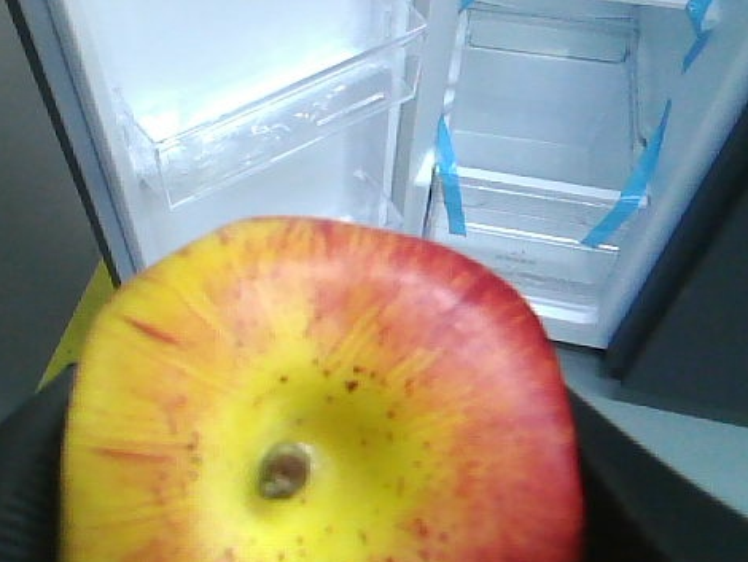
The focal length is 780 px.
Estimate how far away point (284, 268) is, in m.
0.097
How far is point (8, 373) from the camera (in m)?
1.341
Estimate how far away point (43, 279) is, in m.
1.461
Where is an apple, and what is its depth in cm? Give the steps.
Location: (320, 440)
Endpoints: (67, 426), (572, 426)
Apparent span = 572 - 67 = 505 px
True span: about 5.8 cm
Distance = focal length * true span / apparent span = 780 * 5.8 / 505 = 9.0 cm
